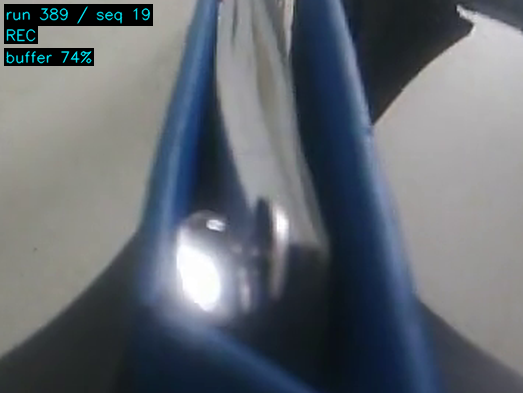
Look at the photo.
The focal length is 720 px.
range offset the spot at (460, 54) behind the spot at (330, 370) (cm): 51.9
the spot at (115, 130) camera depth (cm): 51.6
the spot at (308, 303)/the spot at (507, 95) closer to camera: spot at (308, 303)
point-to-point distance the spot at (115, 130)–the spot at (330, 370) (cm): 45.9
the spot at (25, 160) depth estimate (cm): 49.6
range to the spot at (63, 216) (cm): 47.1
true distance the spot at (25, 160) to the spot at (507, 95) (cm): 36.5
